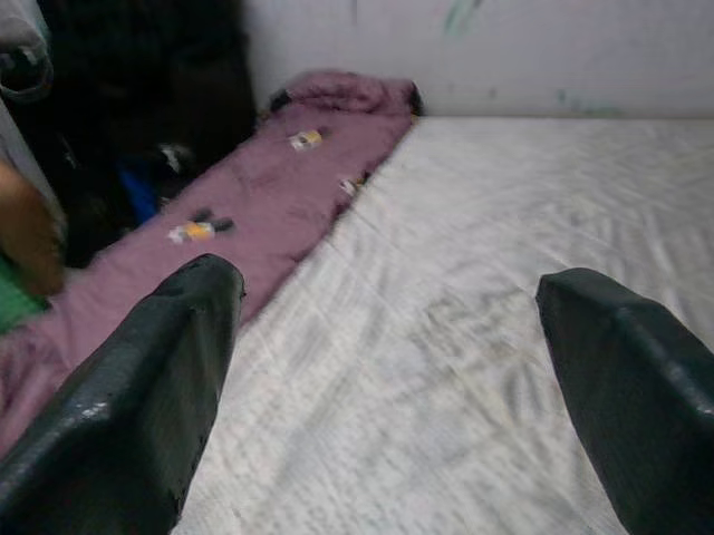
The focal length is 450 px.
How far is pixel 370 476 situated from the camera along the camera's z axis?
48.3 centimetres

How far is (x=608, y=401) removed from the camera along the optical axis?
3.01 inches

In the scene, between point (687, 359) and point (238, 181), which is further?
point (238, 181)

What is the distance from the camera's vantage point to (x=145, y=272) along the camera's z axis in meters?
0.83

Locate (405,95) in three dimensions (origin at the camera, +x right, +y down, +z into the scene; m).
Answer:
(0.134, -0.474, 1.283)

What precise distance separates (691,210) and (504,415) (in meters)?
0.60

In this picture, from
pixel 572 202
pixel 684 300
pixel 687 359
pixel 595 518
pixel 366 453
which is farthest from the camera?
pixel 572 202

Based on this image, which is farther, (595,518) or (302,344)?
(302,344)

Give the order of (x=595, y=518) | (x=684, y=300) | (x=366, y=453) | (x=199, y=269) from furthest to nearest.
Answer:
(x=684, y=300)
(x=366, y=453)
(x=595, y=518)
(x=199, y=269)

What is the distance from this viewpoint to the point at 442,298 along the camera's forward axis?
0.70m

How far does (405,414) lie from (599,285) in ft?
1.60

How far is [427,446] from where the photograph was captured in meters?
0.51

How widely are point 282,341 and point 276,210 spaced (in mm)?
377

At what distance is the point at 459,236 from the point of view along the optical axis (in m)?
0.84

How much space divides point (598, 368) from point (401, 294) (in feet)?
2.11

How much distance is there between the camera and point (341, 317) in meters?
0.69

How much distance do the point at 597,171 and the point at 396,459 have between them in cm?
79.6

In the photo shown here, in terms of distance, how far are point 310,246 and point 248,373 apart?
300 millimetres

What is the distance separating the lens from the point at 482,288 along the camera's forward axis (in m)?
0.71

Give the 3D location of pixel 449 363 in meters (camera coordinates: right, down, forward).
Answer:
(0.119, 0.132, 0.596)

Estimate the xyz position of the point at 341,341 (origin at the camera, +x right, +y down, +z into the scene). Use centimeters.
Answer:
(-2.3, 11.2, 65.1)

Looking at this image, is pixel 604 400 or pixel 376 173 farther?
pixel 376 173

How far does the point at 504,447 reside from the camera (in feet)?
1.62
